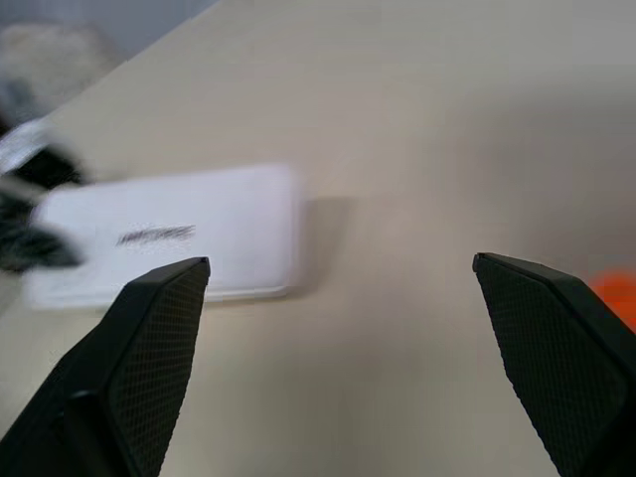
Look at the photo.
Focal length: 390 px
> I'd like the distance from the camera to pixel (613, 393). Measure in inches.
2.2
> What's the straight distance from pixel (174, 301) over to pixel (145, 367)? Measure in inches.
0.6
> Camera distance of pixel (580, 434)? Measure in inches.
2.5
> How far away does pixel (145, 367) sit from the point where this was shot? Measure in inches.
2.5
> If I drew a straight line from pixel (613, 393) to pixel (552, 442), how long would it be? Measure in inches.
0.8
